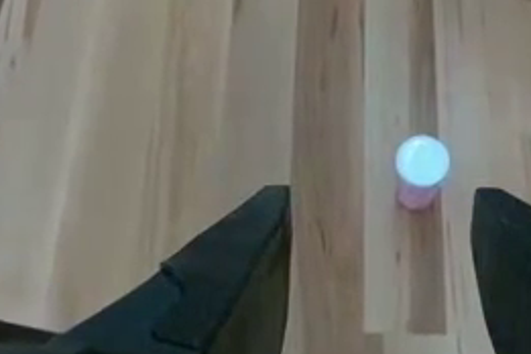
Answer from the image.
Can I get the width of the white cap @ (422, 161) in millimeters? 26
